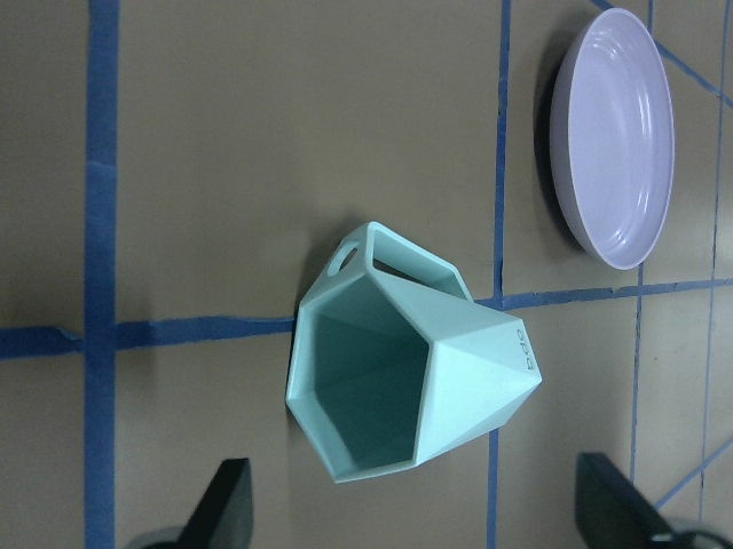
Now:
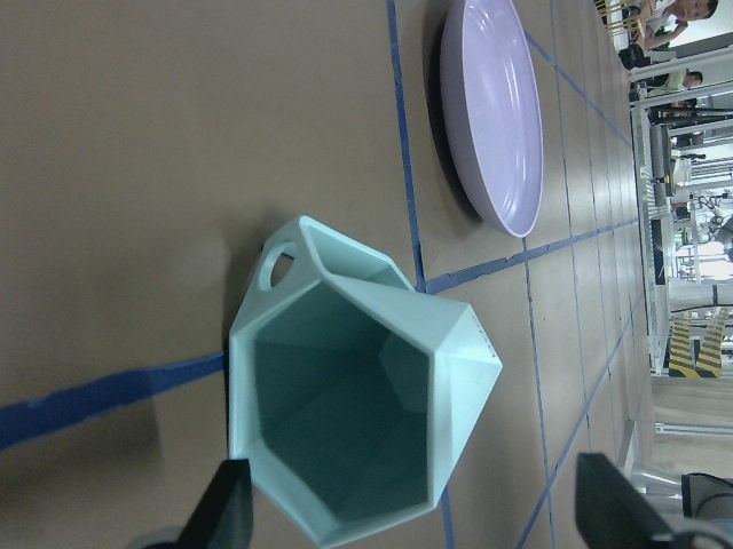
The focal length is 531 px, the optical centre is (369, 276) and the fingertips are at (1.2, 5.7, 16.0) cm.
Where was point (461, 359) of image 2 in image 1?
[473, 358]
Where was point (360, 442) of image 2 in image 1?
[396, 416]
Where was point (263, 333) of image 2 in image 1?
[325, 309]
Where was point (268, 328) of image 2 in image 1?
[328, 306]
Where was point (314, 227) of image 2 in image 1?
[381, 231]
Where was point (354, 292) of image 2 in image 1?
[388, 287]
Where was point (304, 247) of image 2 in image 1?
[363, 246]
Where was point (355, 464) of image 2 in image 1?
[386, 432]
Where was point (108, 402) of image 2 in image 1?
[201, 335]
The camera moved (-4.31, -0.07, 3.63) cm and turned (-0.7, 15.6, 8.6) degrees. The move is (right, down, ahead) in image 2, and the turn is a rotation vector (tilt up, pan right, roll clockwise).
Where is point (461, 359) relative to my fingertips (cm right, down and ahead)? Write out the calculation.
Match in image 1: (473, 358)
Lens distortion: small
Corrected for the turn = (473, 358) rotated by (0.7, -15.6, -8.6) degrees = (338, 345)
Disparity in x = 338 - 461 = -123 px
Pixels from centre = 338 - 369 = -31 px
Depth = (focal length · move right - pixels from centre · move ahead) / disparity = (531 · (-4.31) - (-31) · 3.63) / (-123) = (-2288.61 - (-112.53)) / (-123) = -2176.08 / (-123) = 17.7 cm
Right of the camera = (x - centre x) · depth / focal length = (461 - 369) · 17.7 / 531 = 3.1 cm
Down from the camera = (y - centre y) · depth / focal length = (359 - 276) · 17.7 / 531 = 2.8 cm
From the fingertips = (right, down, depth) - fingertips = (3.1, 2.8, 17.7) - (1.2, 5.7, 16.0) = (1.9, -2.9, 1.7) cm
Between the fingers? no
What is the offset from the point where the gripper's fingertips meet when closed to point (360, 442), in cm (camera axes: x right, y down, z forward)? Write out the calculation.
Match in image 1: (396, 416)
Lens distortion: small
Corrected for the turn = (396, 416) rotated by (0.7, -15.6, -8.6) degrees = (271, 417)
Disparity in x = 271 - 360 = -89 px
Pixels from centre = 271 - 369 = -98 px
Depth = (focal length · move right - pixels from centre · move ahead) / disparity = (531 · (-4.31) - (-98) · 3.63) / (-89) = (-2288.61 - (-355.74)) / (-89) = -1932.87 / (-89) = 21.7 cm
Right of the camera = (x - centre x) · depth / focal length = (360 - 369) · 21.7 / 531 = -0.4 cm
Down from the camera = (y - centre y) · depth / focal length = (442 - 276) · 21.7 / 531 = 6.8 cm
From the fingertips = (right, down, depth) - fingertips = (-0.4, 6.8, 21.7) - (1.2, 5.7, 16.0) = (-1.6, 1.1, 5.7) cm
Between the fingers? no
